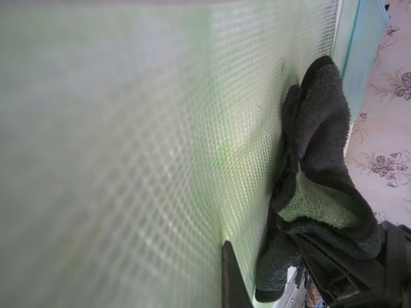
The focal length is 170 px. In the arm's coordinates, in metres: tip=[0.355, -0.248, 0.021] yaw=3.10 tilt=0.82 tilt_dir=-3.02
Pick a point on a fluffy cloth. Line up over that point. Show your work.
Fluffy cloth: pixel (320, 159)
Spot straight below the gripper: (220, 246)
Error right in the picture ≈ 0.103 m
Error up in the picture ≈ 0.023 m
Picture right, in the arm's axes = (cos(yaw), sin(yaw)) = (cos(3.10), sin(3.10)) = (-0.999, 0.042)
Picture up, in the arm's axes = (-sin(yaw), cos(yaw)) = (-0.042, -0.999)
Move = error right · picture right + error up · picture up = 0.103 · (-0.999, 0.042) + 0.023 · (-0.042, -0.999) = (-0.104, -0.019) m
Target = tip + move = (0.355, -0.248) + (-0.104, -0.019) = (0.251, -0.267) m
Distance to move = √((-0.104)² + (-0.019)²) = 0.106 m
Lined up before the move (within 0.02 m)? 0.106 ≥ 0.02, so no
